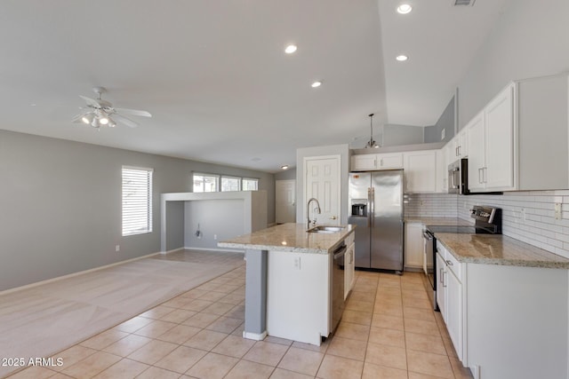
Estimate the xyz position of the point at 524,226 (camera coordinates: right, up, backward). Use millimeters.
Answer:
(2063, -320, -2309)

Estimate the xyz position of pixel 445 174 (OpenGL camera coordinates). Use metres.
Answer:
(2.63, 0.25, -4.38)

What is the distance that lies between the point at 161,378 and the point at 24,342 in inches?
63.6

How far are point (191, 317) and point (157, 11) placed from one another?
2.95 metres

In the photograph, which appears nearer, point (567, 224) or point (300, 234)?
point (567, 224)

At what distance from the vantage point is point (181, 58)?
2750mm

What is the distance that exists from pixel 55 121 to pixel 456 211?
643 cm

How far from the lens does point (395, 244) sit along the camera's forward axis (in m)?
4.46

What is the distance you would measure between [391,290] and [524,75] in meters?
2.85

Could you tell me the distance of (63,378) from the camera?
198cm

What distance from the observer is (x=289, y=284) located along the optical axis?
244 centimetres

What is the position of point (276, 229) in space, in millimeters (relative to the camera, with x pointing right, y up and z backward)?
(-93, -493, -3318)

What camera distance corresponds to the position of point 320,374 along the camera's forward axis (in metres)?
1.99

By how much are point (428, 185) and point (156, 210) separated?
5.69 metres

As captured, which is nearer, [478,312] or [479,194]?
[478,312]

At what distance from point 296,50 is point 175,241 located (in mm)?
5406

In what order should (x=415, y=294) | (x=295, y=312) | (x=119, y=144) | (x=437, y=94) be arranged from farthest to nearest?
1. (x=119, y=144)
2. (x=437, y=94)
3. (x=415, y=294)
4. (x=295, y=312)

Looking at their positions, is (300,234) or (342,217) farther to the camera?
(342,217)

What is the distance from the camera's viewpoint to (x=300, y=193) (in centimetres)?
469

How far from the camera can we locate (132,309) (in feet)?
10.6

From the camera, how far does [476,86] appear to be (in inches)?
126

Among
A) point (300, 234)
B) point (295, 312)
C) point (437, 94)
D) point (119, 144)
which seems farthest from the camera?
point (119, 144)

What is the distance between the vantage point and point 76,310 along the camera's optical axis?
10.5ft
